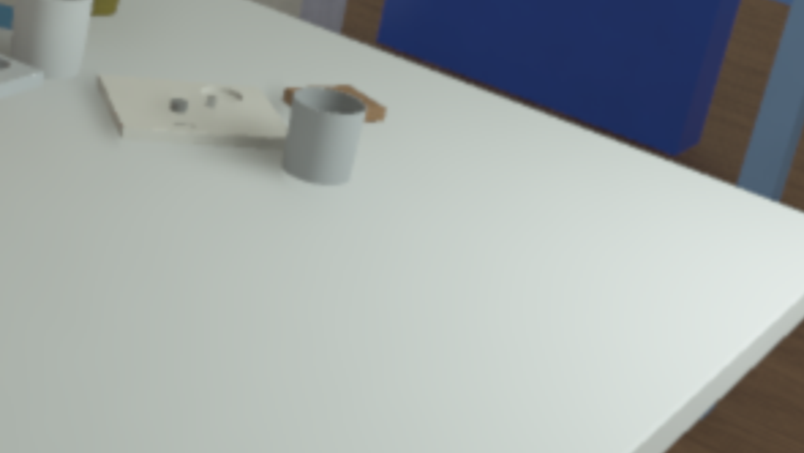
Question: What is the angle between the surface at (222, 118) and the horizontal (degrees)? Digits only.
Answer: 1

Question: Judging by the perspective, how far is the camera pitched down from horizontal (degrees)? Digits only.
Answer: 23

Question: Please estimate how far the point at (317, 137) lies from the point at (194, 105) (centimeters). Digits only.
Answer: 12.7

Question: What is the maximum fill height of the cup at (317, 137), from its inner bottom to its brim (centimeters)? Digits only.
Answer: 4.8

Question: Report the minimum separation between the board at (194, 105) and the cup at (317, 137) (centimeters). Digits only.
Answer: 1.1

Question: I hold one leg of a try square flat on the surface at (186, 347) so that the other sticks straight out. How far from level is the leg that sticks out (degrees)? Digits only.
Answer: 90

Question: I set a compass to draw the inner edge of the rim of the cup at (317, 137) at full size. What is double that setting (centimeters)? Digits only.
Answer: 4.9

